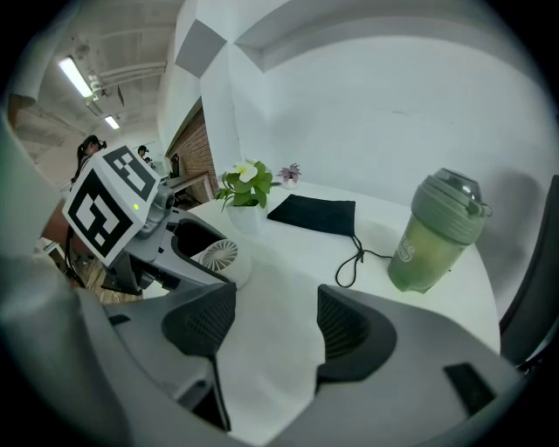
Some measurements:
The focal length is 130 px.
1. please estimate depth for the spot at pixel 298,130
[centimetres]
Estimated at 52.3 centimetres.
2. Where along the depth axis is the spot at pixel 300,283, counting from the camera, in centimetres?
Depth: 16.9 centimetres.
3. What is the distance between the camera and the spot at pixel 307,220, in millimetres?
Estimated at 291 millimetres.
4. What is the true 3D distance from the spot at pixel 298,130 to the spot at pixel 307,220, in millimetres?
roughly 465 millimetres
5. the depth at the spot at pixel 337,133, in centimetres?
42.1 centimetres or so.
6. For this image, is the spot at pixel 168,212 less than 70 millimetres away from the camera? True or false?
False.
